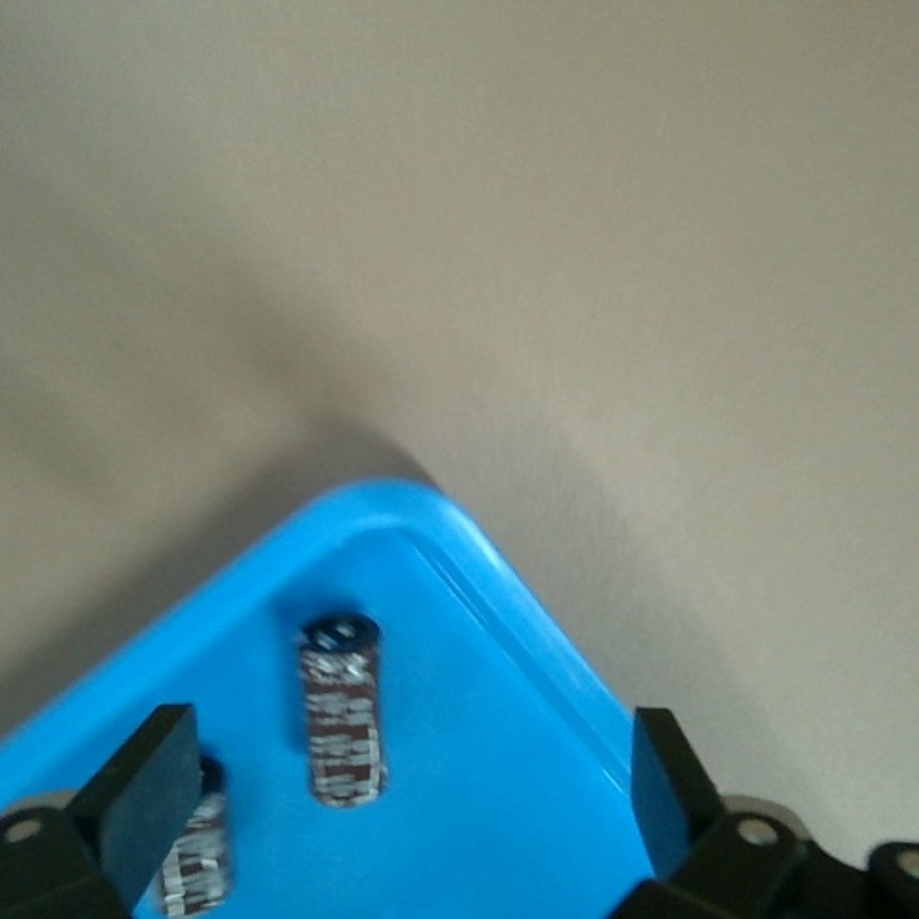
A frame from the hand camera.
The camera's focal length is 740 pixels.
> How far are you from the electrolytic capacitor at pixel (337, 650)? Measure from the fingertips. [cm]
8.9 cm
